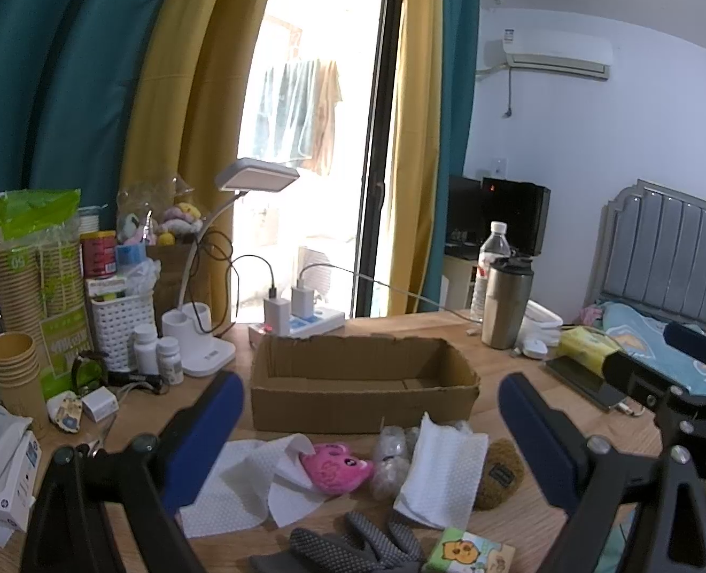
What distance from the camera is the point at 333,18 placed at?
5.211ft

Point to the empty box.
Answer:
[364, 384]

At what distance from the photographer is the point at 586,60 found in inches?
55.70

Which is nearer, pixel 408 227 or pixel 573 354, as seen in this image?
pixel 573 354

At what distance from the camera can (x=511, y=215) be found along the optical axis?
6.102 feet

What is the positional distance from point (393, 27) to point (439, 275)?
119.3 cm

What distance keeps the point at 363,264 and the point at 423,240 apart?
1.121 feet

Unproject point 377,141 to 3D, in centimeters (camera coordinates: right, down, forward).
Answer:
(10.4, -64.1, 134.4)

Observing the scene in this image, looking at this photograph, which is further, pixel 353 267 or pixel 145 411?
pixel 353 267

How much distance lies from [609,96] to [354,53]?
179.8 cm

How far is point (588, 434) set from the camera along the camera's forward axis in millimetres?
324

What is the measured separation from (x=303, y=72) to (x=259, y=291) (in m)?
1.439

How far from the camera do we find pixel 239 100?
57.0 cm

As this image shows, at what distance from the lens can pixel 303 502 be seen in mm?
250

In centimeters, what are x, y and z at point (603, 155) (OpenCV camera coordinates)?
(169.5, -90.3, 161.3)

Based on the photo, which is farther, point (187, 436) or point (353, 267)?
point (353, 267)

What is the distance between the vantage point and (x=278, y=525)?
0.211m

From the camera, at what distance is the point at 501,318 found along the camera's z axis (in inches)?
21.88
